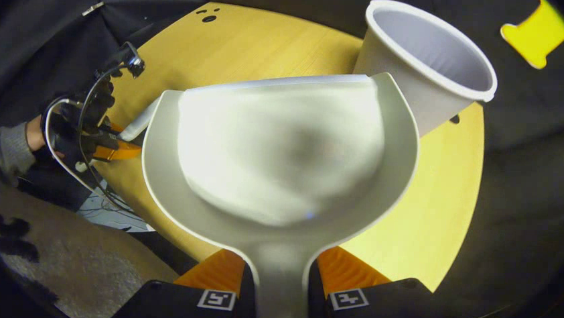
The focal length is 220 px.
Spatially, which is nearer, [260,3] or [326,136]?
[326,136]

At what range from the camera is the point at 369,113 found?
6.76 inches

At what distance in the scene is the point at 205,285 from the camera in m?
0.084

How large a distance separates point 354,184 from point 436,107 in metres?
0.190

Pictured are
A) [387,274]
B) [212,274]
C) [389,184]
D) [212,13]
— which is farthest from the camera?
[212,13]

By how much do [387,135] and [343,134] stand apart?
0.126ft

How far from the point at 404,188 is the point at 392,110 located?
78 millimetres

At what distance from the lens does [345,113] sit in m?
0.174

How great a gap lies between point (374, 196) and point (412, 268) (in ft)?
1.112

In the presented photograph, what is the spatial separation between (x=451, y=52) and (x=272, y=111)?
392 millimetres

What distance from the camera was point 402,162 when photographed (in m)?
0.138

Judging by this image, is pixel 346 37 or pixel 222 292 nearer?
pixel 222 292

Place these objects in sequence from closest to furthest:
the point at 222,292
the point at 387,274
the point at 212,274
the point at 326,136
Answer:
the point at 222,292 < the point at 212,274 < the point at 326,136 < the point at 387,274

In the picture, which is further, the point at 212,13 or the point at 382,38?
the point at 212,13

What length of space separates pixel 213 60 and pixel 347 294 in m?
0.598

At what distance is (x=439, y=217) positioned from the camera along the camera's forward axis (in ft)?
1.150

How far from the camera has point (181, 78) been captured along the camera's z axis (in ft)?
1.563

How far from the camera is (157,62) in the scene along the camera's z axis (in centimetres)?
50.6

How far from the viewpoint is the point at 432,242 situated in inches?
13.13

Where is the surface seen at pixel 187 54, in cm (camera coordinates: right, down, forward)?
(-27.6, -33.9, 51.2)

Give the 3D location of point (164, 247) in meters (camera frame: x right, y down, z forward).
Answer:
(-0.226, 0.200, 0.340)

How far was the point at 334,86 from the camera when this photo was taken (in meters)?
0.172

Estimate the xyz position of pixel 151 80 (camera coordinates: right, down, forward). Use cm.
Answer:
(-36.6, -24.1, 47.8)
